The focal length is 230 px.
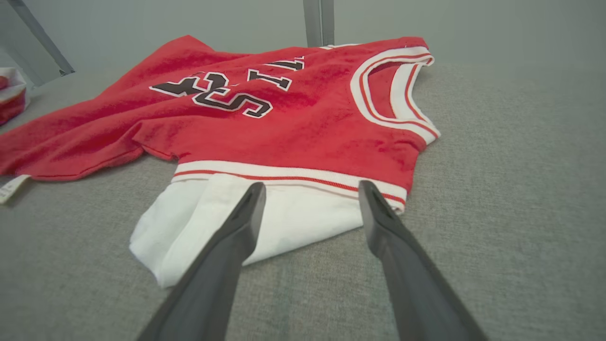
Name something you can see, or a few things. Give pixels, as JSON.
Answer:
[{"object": "sleeve", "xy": [265, 222]}]

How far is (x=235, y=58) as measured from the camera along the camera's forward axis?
344 millimetres

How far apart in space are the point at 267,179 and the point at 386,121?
0.372 feet

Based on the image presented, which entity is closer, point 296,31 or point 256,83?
point 256,83

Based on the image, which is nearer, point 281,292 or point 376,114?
point 281,292

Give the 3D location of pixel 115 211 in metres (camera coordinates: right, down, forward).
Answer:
(-0.142, 0.032, 0.174)

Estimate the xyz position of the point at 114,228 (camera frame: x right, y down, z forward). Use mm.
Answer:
(-136, 42, 166)

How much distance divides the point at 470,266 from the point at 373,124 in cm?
12.0

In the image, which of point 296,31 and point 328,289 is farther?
point 296,31

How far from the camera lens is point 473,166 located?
169 millimetres

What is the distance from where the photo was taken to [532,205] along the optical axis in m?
0.14

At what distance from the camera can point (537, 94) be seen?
0.744 feet

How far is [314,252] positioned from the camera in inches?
5.46

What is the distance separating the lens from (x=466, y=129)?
0.20 meters

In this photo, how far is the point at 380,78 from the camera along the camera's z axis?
246 millimetres

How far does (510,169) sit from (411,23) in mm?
514

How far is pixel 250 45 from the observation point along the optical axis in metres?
0.66

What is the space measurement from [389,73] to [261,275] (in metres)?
0.23
